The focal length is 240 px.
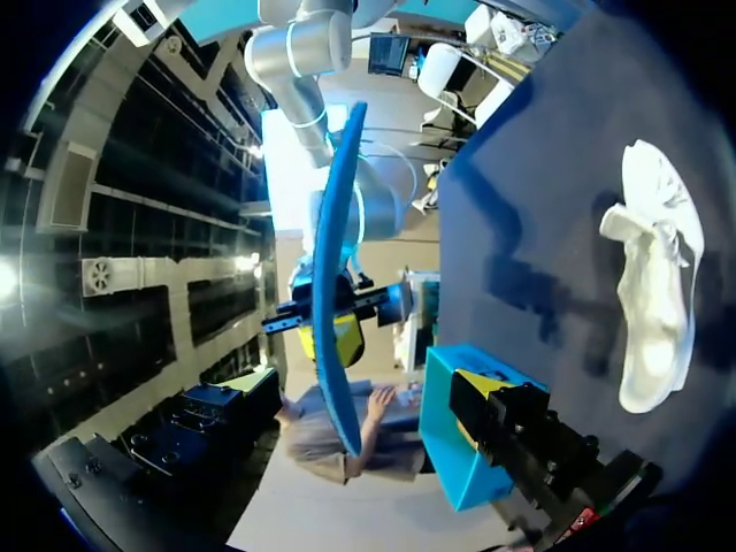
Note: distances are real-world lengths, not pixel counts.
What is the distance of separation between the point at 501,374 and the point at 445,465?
1.011 feet

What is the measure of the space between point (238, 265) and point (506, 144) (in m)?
5.572

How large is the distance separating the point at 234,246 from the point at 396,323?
4.340 metres

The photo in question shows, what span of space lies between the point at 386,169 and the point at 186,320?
4.077 metres

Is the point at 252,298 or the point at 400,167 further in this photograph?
the point at 252,298

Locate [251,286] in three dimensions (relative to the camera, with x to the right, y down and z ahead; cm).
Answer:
(-278.6, 12.6, 547.3)

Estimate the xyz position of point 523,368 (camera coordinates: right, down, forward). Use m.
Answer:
(0.334, 0.183, 0.412)

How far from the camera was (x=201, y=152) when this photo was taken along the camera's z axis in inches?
132.72

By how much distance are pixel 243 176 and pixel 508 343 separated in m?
5.836

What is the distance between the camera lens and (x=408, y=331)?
1.763 m

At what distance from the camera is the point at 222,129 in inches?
146.72

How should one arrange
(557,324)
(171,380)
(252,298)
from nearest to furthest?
1. (557,324)
2. (171,380)
3. (252,298)

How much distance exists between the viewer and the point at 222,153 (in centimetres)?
390.2

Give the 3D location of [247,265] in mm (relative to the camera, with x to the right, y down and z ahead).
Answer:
(-2795, -395, 5293)

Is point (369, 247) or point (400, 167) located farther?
point (369, 247)

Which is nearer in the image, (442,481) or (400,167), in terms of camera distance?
(442,481)

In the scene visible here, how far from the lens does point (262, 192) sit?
5513 millimetres

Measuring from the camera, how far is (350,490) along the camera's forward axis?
1.447m

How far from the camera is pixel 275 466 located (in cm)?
163.6

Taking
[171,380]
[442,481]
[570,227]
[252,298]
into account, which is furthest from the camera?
[252,298]

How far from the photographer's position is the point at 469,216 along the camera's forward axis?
693mm

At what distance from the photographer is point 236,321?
193.65 inches

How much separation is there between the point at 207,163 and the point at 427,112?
406.3 centimetres
